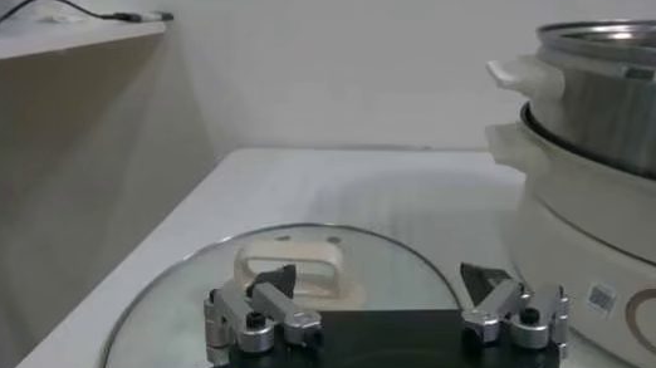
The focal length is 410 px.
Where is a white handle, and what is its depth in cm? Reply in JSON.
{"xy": [523, 74], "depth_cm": 30.0}
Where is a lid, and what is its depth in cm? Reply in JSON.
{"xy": [370, 276], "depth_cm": 38.9}
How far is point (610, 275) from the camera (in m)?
0.277
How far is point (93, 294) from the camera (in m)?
0.378
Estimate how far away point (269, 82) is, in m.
0.677
